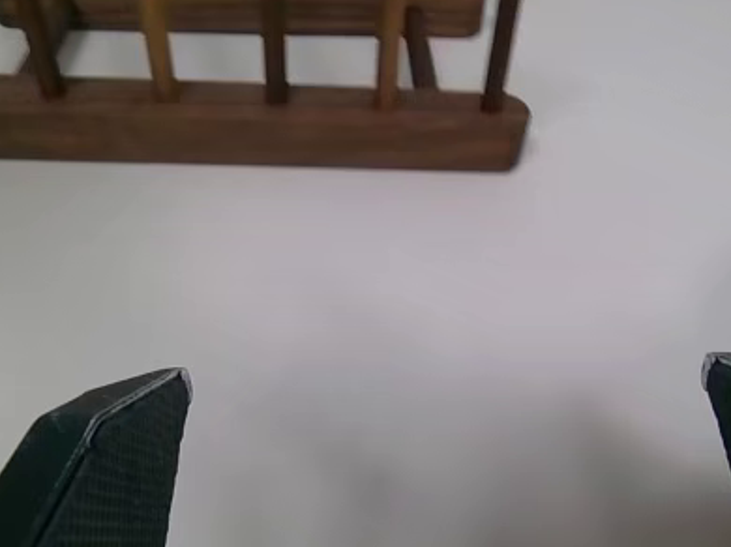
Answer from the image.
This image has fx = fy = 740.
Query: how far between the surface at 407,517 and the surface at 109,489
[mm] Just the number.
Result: 104
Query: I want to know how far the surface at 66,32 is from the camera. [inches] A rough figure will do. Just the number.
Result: 13
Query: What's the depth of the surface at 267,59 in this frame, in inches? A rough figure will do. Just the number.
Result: 10
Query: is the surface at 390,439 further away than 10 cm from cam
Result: Yes.
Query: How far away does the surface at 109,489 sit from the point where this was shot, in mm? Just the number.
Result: 73
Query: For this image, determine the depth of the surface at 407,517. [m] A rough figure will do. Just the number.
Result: 0.16
